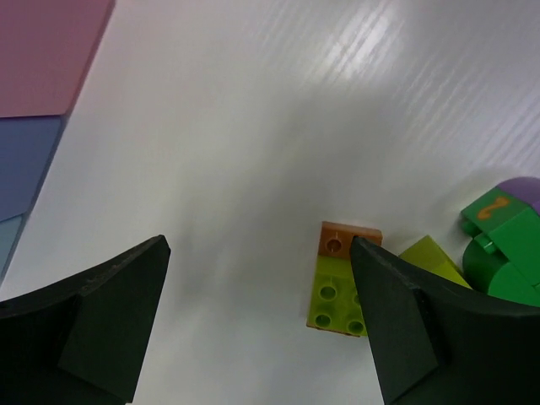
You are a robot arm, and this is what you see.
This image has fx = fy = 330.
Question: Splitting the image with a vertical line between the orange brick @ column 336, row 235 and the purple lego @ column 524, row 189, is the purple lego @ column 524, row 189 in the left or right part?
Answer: right

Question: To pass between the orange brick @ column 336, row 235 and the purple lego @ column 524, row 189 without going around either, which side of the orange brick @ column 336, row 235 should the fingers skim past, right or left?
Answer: right

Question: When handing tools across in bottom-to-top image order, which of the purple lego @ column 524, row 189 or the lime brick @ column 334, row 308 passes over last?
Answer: the purple lego

